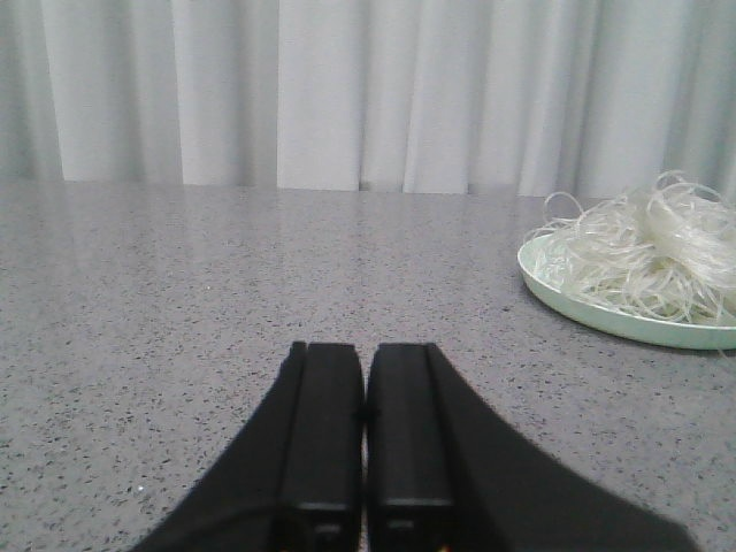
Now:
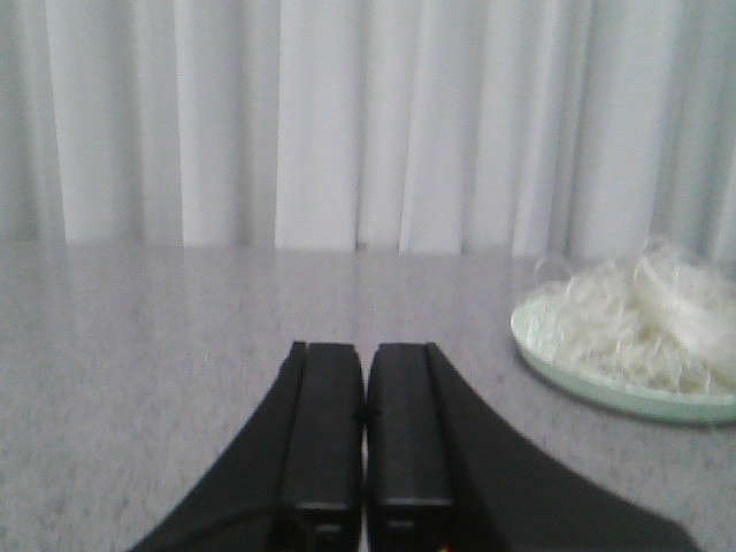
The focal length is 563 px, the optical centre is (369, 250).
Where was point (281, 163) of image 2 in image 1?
[282, 98]
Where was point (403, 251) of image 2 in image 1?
[408, 188]
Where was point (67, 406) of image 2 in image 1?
[69, 332]
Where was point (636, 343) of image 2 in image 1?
[647, 274]
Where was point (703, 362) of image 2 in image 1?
[715, 292]
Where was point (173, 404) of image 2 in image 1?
[176, 331]
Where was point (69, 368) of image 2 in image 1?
[70, 297]
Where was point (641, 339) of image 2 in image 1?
[652, 270]
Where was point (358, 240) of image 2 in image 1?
[361, 180]
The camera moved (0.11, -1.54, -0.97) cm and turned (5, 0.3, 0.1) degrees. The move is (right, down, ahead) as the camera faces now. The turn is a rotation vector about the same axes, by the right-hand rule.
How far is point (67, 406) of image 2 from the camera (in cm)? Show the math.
Match in image 1: (69, 332)
Lens distortion: small
Without the rotation = (69, 332) rotated by (-5, -0.3, -0.1) degrees = (60, 384)
Shift in y = 384 - 406 = -22 px
Pixels from centre = 384 - 250 = 134 px
Depth = (focal length * move down - pixels from centre * move ahead) / shift = (563 * (-1.54) - 134 * (-0.97)) / (-22) = (-867.02 - (-129.98)) / (-22) = -737.04 / (-22) = 33.5 cm
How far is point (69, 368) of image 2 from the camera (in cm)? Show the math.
Match in image 1: (70, 297)
Lens distortion: small
Without the rotation = (70, 297) rotated by (-5, -0.3, -0.1) degrees = (63, 348)
Shift in y = 348 - 368 = -20 px
Pixels from centre = 348 - 250 = 98 px
Depth = (focal length * move down - pixels from centre * move ahead) / shift = (563 * (-1.54) - 98 * (-0.97)) / (-20) = (-867.02 - (-95.06)) / (-20) = -771.96 / (-20) = 38.6 cm
